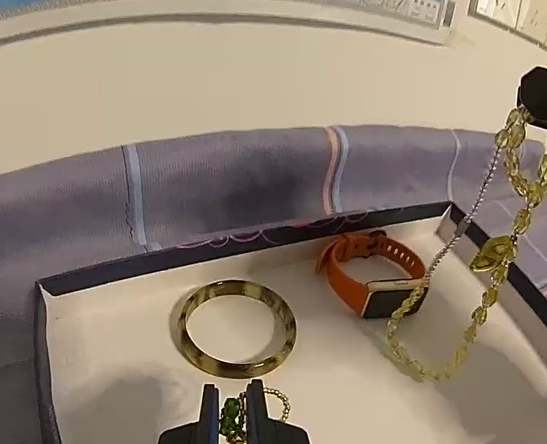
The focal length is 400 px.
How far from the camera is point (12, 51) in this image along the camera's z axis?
19.6 centimetres

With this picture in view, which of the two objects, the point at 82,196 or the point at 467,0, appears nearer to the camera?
the point at 82,196

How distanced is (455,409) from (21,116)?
12.64 inches

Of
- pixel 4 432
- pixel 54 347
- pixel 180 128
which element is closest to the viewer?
pixel 4 432

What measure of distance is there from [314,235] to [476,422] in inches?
5.89

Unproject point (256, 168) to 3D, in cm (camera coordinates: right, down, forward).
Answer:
(-1.2, -4.2, 31.0)

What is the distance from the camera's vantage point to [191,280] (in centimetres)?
22.1

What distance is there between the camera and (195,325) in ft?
0.669

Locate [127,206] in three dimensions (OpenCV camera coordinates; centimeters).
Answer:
(-10.3, -1.4, 27.1)

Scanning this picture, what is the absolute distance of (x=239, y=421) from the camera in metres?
0.111

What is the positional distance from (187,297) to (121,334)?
0.043 m

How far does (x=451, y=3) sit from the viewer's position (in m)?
0.324

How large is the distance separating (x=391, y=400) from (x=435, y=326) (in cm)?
6.7

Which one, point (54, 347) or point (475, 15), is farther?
point (475, 15)

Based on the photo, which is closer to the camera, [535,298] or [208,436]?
[208,436]

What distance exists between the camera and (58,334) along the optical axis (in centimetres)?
18.2

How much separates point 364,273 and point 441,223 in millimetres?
100

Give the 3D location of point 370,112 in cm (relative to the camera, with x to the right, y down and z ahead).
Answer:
(9.2, -10.5, 36.2)

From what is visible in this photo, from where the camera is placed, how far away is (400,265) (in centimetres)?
26.9

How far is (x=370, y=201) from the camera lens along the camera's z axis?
38.0 cm

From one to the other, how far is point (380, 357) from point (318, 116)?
212mm

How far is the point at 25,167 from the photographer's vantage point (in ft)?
0.784

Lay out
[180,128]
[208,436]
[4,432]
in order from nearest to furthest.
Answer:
[208,436], [4,432], [180,128]
